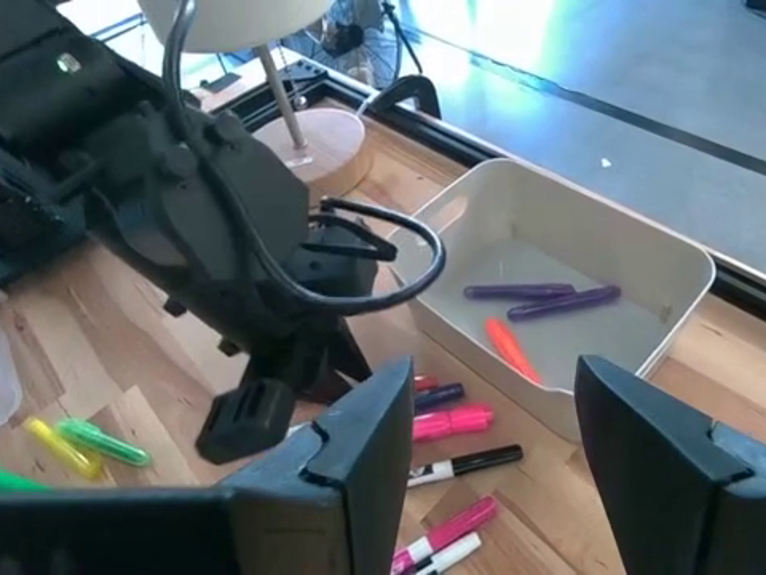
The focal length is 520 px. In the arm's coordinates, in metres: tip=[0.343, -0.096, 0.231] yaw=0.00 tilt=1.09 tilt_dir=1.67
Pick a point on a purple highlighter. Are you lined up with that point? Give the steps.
Purple highlighter: at (599, 296)
Going straight down, the gripper lands: below the image
Error right in the image ≈ 0.063 m
Error up in the image ≈ 0.205 m
Image right, in the arm's axes = (cos(yaw), sin(yaw)) = (cos(0.00), sin(0.00)) = (1.000, 0.000)
Image up, in the arm's axes = (-sin(yaw), cos(yaw)) = (0.000, 1.000)
Move = error right × image right + error up × image up = 0.063 × (1.000, 0.000) + 0.205 × (0.000, 1.000) = (0.063, 0.205) m
Goal = tip + move = (0.343, -0.096) + (0.063, 0.205) = (0.406, 0.109) m
Length of the move = √(0.063² + 0.205²) = 0.214 m
Lined up (within 0.02 m)? 0.214 ≥ 0.02, so no
